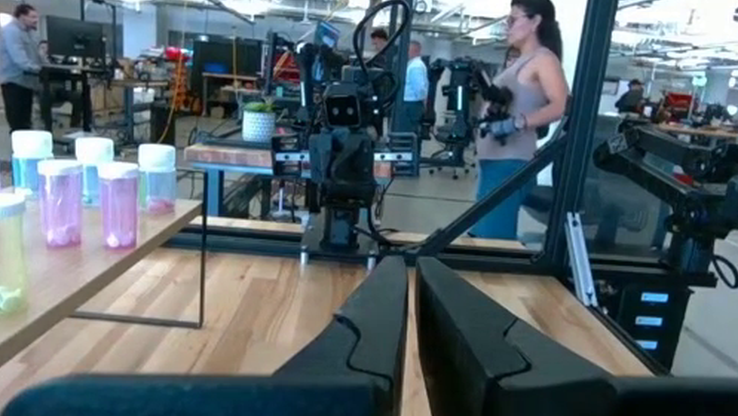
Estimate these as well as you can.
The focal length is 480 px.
Question: Can you tell how far the surface at (x=97, y=226) is from the camera? Measure in metres. Return JSON.
Answer: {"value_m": 0.40}

Question: Can you tell how far the surface at (x=325, y=192) is from the camera? Measure in metres. Return JSON.
Answer: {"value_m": 0.75}

Question: Can you tell how far the surface at (x=121, y=42) is from the camera? Measure in metres. Return JSON.
Answer: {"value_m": 4.42}

Question: Can you tell how far the surface at (x=685, y=54) is from the camera? Measure in metres. Return JSON.
Answer: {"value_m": 4.15}

